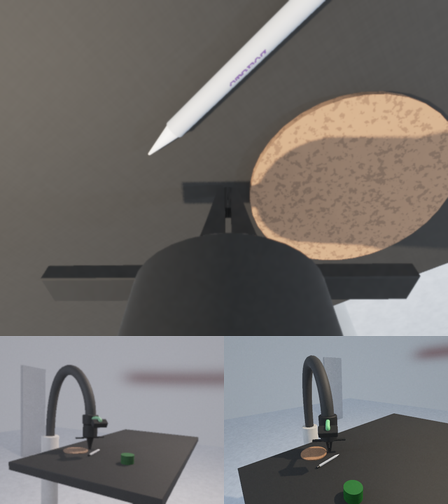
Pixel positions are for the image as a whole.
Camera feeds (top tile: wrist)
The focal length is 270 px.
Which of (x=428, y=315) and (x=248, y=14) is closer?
(x=248, y=14)

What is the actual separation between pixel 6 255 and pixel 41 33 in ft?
0.46

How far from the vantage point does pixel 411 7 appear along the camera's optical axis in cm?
10.0

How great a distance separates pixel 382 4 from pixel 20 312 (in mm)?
289

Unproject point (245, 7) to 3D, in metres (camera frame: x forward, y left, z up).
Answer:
(0.100, -0.008, 0.059)

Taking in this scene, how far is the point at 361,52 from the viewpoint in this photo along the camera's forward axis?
0.356 ft

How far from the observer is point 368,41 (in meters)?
0.11

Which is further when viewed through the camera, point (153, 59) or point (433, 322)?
point (433, 322)

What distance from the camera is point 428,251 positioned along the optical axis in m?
0.17

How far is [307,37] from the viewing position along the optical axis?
0.346 ft

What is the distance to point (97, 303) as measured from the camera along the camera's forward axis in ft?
0.65

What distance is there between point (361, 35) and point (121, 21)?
0.301 ft

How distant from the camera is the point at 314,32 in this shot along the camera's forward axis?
4.12 inches

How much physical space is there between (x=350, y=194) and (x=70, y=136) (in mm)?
140

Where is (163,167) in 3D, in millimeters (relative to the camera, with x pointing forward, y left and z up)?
(137, 30, 1)

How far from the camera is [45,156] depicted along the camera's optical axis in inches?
5.25

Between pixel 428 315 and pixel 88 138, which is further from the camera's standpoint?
pixel 428 315
